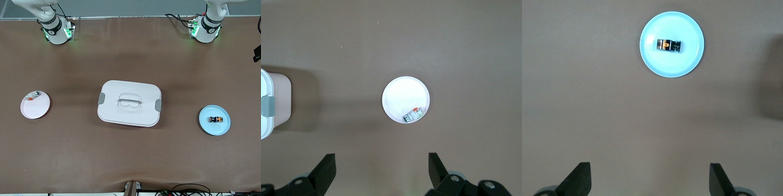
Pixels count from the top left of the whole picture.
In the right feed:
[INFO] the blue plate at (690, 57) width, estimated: 0.185 m.
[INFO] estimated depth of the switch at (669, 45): 0.564 m.
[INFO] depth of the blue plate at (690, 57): 0.594 m.
